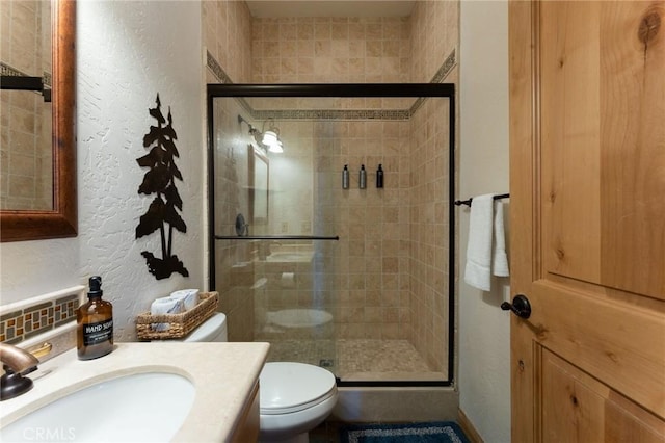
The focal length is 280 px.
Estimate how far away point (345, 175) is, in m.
2.473
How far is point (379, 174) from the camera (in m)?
2.514
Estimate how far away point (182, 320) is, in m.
1.032
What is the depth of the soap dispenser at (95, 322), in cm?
71.9
